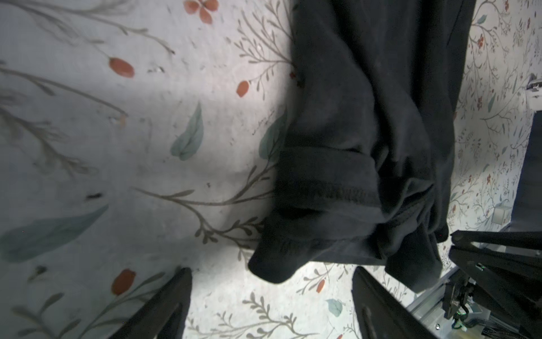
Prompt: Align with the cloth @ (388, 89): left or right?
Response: right

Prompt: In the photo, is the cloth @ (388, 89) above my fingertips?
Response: yes

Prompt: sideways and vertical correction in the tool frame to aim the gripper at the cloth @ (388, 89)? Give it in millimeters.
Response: right 72 millimetres, up 76 millimetres

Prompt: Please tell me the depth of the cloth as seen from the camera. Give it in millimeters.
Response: 114 millimetres

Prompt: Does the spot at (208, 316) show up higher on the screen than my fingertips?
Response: no

